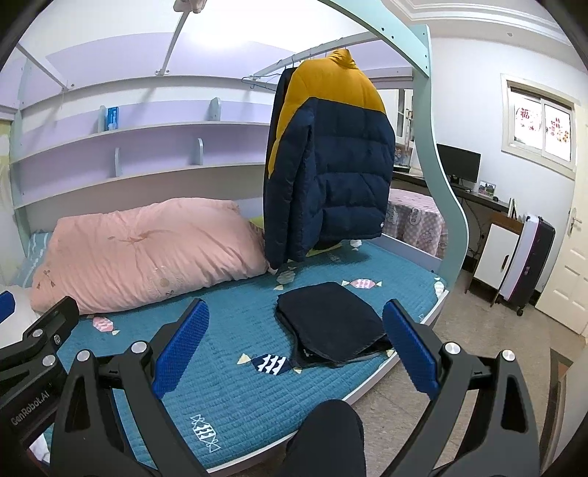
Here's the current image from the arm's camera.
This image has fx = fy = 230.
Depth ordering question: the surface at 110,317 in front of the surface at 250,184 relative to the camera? yes
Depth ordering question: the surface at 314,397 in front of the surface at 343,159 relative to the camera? yes
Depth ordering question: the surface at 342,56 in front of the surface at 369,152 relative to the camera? yes
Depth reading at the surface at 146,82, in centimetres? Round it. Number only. 76
